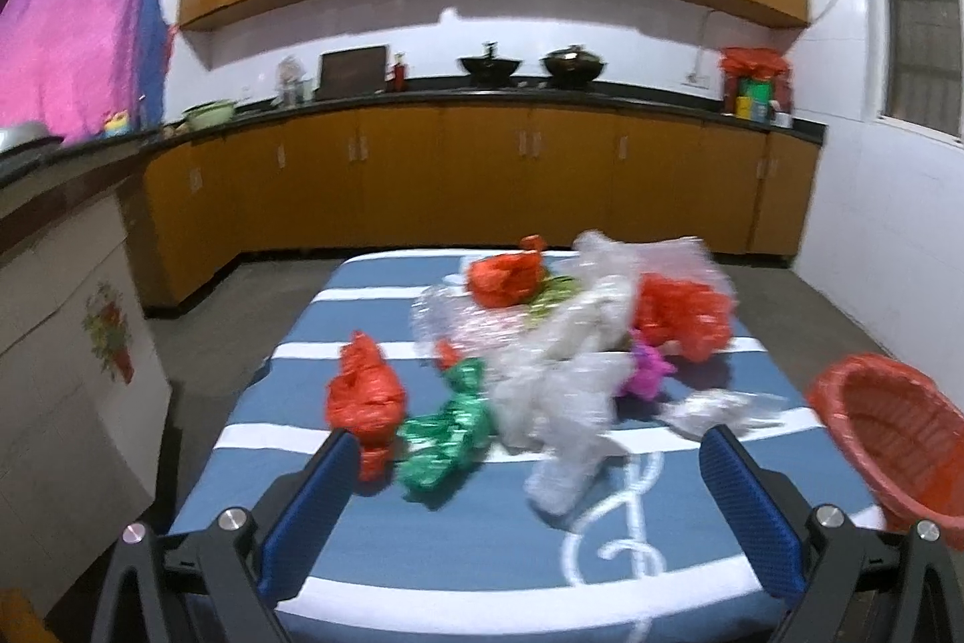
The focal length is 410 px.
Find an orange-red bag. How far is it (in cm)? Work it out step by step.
Position in the image: (499, 282)
Endpoints: (472, 296), (542, 262)
Apparent size = sqrt((542 - 472)^2 + (296 - 262)^2) = 78 px
True size ≈ 7.6 cm
Distance = focal length * true size / apparent size = 410 * 7.6 / 78 = 39.9 cm
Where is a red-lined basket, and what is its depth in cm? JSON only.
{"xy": [867, 408], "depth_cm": 40.8}
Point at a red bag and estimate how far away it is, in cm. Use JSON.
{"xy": [366, 396], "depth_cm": 27.6}
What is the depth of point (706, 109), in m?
2.027
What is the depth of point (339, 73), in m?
1.759
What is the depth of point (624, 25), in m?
1.789
